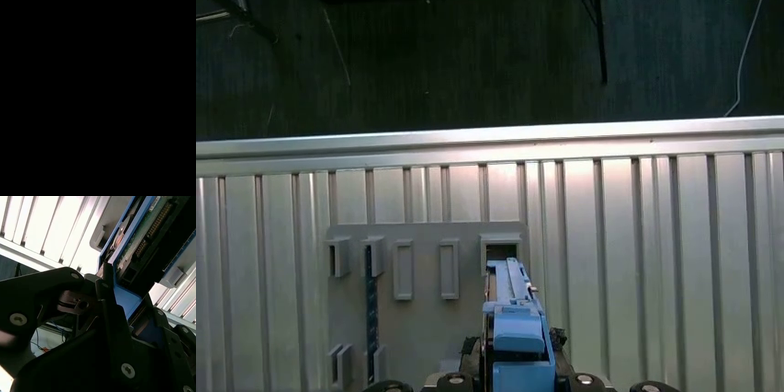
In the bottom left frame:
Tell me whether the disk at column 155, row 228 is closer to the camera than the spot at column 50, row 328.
yes
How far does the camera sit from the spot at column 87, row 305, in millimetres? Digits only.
111
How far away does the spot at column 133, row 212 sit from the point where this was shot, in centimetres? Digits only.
19.4
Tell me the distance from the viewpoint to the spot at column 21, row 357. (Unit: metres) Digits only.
0.068
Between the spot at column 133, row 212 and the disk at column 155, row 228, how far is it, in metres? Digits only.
0.092
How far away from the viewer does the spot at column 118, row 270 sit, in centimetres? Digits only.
14.1
